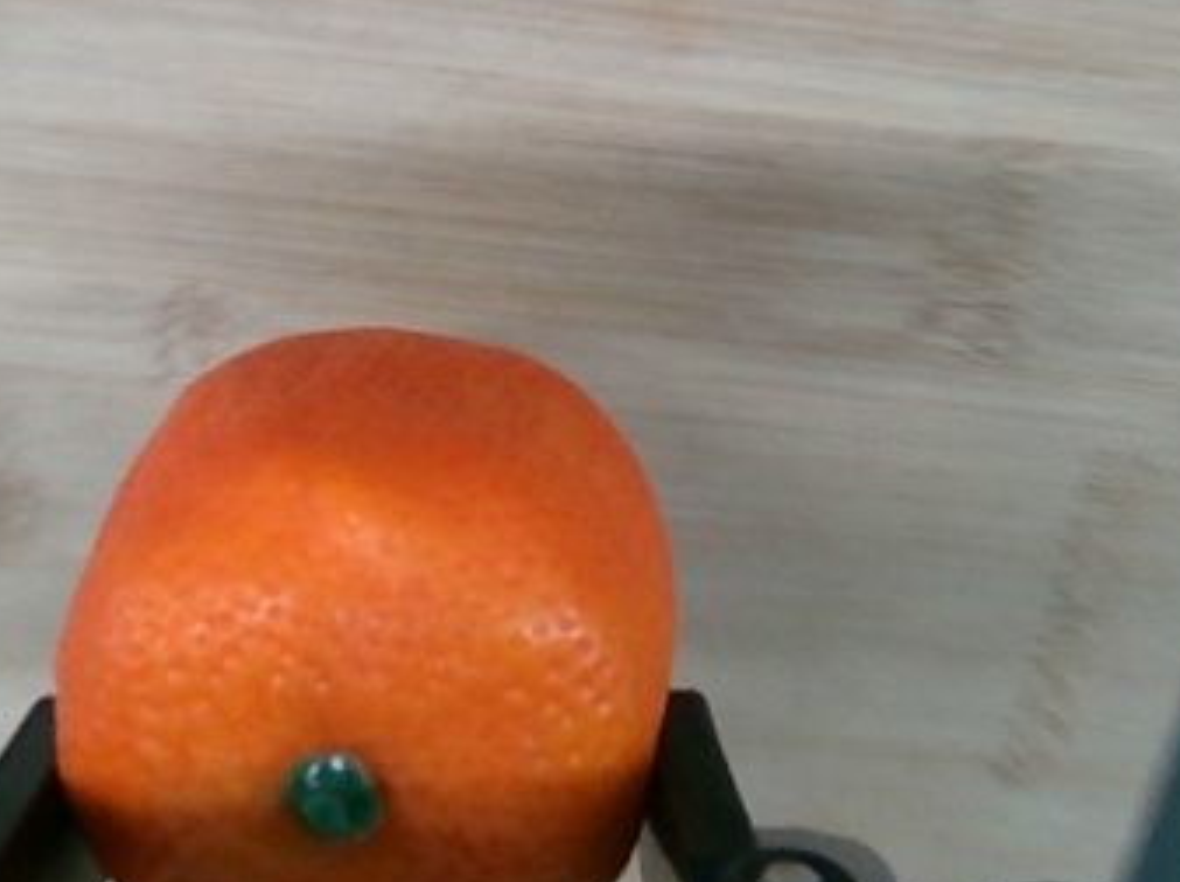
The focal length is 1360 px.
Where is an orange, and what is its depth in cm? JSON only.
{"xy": [365, 645], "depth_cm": 12.4}
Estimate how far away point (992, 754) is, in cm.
24.6
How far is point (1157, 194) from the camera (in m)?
0.21
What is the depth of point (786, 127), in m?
0.21
